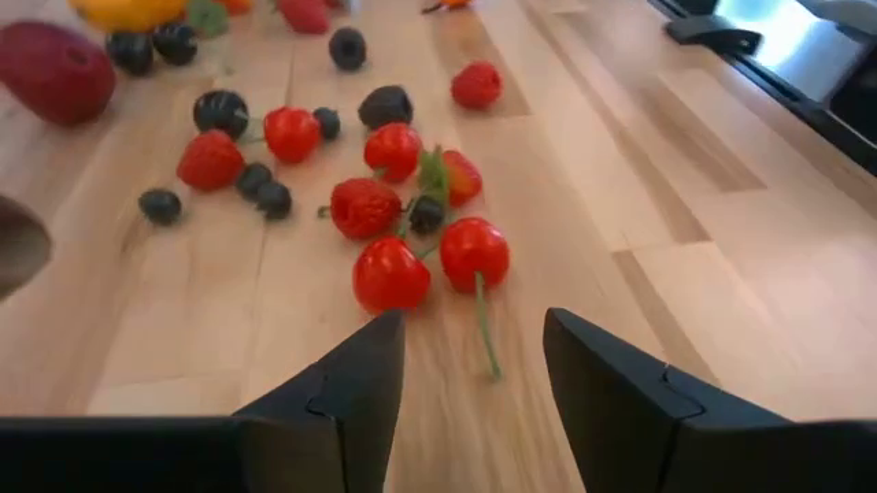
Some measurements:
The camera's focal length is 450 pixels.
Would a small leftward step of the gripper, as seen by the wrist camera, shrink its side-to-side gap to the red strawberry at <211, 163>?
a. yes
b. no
a.

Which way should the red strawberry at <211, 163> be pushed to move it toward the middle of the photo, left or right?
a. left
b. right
b.

